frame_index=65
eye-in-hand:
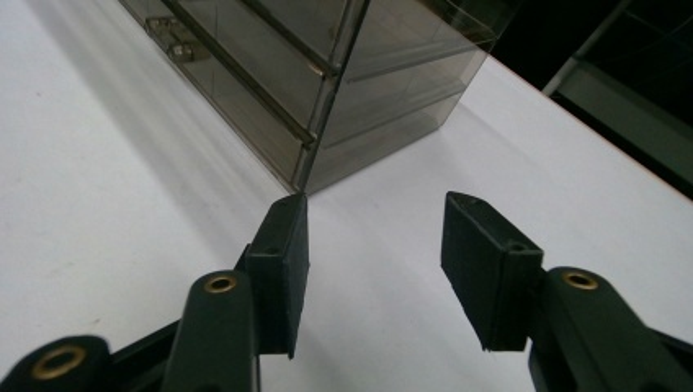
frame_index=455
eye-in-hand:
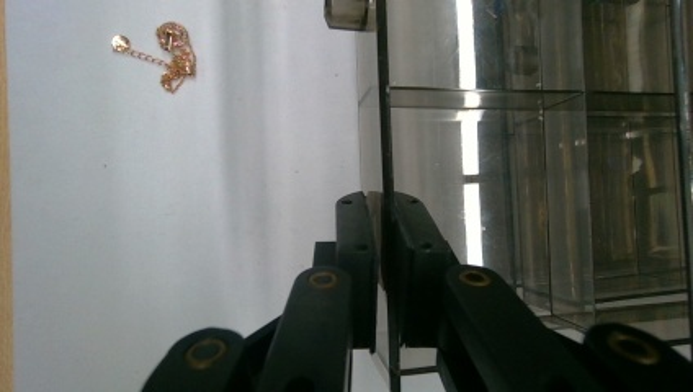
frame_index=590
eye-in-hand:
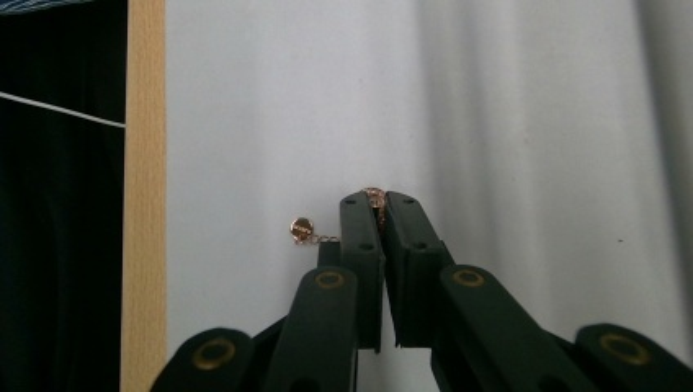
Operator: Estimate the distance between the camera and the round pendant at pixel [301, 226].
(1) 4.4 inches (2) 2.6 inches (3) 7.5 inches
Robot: (1) 4.4 inches
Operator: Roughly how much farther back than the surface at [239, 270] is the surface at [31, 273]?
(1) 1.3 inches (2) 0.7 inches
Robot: (1) 1.3 inches
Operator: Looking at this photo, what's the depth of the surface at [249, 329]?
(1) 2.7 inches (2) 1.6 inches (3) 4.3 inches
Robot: (3) 4.3 inches
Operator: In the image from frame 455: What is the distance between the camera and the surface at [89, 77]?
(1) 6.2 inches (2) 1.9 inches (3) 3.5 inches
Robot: (1) 6.2 inches
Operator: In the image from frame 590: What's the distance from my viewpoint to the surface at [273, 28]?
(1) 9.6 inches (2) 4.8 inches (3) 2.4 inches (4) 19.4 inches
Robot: (2) 4.8 inches
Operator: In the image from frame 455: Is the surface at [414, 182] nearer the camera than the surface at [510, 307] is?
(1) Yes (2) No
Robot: (2) No
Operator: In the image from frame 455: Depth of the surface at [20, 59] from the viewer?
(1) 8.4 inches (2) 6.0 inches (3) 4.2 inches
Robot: (2) 6.0 inches
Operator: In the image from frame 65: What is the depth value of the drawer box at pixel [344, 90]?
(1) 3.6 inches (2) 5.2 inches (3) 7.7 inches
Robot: (2) 5.2 inches
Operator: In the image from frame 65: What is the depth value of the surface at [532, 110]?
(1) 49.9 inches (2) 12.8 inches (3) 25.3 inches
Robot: (2) 12.8 inches
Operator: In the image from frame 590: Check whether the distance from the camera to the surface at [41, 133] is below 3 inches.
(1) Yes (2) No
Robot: (2) No
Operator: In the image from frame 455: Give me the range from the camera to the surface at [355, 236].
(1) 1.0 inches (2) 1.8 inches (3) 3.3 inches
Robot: (3) 3.3 inches
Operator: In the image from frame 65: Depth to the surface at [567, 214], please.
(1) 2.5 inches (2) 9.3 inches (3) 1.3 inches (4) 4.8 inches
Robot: (2) 9.3 inches
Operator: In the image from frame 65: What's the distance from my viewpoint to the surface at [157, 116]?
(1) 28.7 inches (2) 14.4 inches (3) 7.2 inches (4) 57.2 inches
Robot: (3) 7.2 inches
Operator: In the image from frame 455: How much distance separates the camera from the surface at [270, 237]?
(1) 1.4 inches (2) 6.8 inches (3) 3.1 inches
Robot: (2) 6.8 inches
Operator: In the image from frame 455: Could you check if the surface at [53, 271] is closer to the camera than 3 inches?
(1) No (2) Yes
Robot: (1) No
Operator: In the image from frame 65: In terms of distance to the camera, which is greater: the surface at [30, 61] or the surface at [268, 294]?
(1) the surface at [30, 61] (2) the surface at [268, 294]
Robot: (1) the surface at [30, 61]
